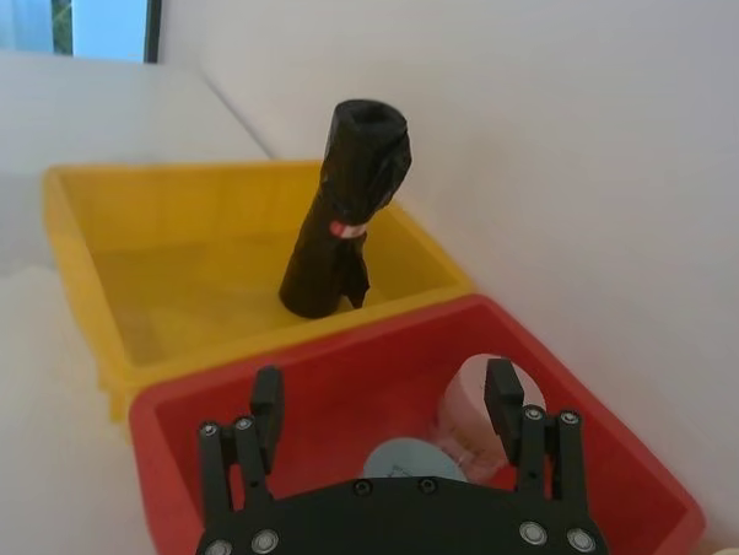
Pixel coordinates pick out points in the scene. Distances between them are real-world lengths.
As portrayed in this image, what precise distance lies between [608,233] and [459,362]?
13.5 cm

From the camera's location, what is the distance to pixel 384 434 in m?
0.301

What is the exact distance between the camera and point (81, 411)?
25.8 cm

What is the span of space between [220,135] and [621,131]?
1.354 feet

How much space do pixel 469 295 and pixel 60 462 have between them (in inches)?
10.00

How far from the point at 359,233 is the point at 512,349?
4.93 inches

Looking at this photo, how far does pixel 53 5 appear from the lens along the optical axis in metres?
1.770

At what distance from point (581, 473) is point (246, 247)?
31.8 cm

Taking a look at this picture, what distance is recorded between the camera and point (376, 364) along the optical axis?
293 millimetres

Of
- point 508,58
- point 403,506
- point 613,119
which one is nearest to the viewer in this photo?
point 403,506

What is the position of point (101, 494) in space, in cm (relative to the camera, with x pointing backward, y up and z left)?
(-23.1, -10.5, 13.0)

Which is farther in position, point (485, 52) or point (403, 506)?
point (485, 52)

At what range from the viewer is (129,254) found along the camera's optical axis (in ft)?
1.152

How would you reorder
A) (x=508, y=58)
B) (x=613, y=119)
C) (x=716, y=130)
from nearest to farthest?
(x=716, y=130) → (x=613, y=119) → (x=508, y=58)

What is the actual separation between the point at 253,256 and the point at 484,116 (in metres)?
0.206

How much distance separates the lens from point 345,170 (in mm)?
277

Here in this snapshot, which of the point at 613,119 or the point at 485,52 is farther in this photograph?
the point at 485,52

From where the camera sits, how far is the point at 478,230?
0.349 metres

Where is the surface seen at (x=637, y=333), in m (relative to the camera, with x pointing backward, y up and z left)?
(-0.277, -0.032, -0.154)

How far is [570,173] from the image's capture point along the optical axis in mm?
291

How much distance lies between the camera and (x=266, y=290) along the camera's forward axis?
0.368 metres

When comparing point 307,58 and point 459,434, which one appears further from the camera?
point 307,58

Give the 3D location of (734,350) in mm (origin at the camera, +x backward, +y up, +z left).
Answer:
(-243, -37, -184)
